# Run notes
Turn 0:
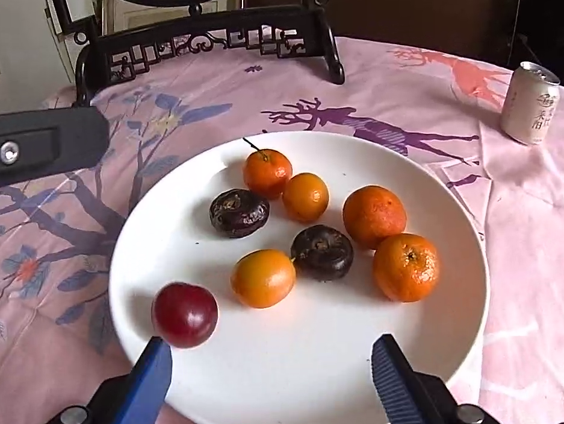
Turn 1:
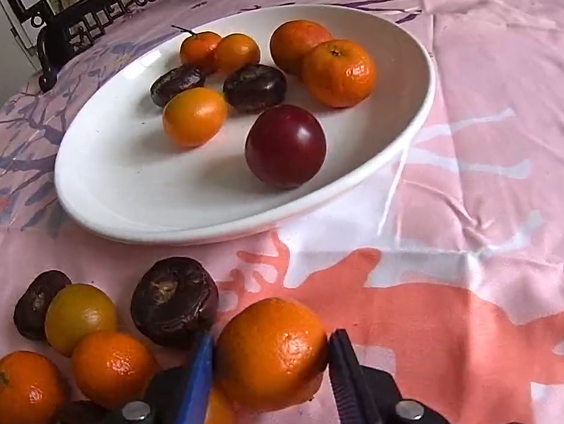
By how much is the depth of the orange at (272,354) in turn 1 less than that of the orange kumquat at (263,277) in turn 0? 11.2 cm.
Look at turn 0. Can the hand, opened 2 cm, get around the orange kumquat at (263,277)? No.
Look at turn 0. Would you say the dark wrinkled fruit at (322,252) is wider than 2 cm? Yes.
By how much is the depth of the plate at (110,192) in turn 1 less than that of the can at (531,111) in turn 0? 10.8 cm.
